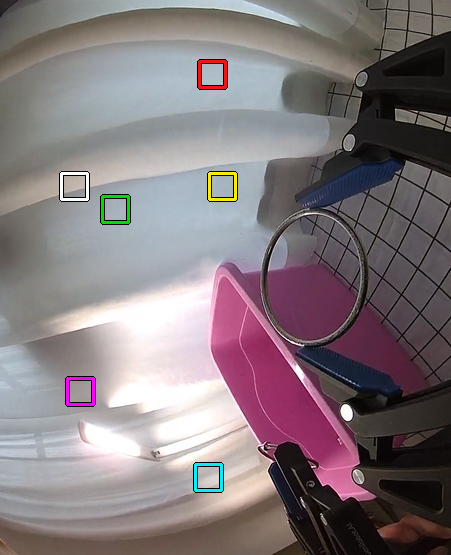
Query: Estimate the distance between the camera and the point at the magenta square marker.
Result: approx. 0.374 metres
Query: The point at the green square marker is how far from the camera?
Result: approx. 0.303 metres
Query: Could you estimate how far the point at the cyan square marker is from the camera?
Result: approx. 0.520 metres
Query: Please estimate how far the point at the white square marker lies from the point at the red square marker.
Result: approx. 0.214 metres
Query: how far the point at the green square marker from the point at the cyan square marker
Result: approx. 0.716 metres
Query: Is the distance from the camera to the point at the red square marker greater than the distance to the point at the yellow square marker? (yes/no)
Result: no
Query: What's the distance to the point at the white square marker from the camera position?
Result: approx. 0.193 metres
